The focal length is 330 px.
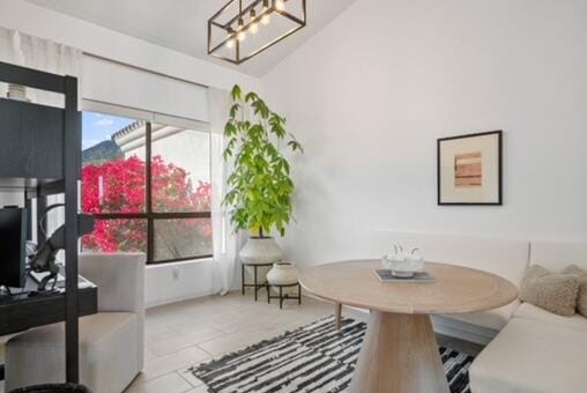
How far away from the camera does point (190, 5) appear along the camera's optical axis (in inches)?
129

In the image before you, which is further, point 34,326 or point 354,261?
point 354,261

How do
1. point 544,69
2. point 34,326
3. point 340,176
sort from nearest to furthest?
point 34,326 < point 544,69 < point 340,176

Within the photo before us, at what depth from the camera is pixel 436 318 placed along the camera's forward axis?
2.83 meters

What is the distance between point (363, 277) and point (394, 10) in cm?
279

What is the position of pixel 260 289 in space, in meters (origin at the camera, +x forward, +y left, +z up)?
(4.32, 0.42, -1.22)

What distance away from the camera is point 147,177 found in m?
3.83

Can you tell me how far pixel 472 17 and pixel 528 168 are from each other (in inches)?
53.6

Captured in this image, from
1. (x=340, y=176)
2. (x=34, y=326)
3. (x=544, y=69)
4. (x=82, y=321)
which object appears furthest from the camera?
(x=340, y=176)

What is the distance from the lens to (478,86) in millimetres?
2714

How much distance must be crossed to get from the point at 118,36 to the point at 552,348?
4208mm

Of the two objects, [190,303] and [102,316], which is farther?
[190,303]

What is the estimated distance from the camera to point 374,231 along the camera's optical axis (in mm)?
3205

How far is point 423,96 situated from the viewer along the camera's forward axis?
3066mm

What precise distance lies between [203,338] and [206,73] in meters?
2.99

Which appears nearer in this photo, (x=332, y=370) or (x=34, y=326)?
(x=34, y=326)

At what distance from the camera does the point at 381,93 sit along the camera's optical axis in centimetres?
339

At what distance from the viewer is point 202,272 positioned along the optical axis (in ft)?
13.4

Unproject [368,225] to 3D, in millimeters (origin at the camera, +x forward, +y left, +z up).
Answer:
(3495, -806, -321)

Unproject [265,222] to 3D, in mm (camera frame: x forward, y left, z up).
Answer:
(3792, 311, -303)

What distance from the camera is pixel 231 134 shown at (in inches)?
158

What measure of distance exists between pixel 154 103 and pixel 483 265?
359 centimetres

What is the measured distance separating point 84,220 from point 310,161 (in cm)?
278
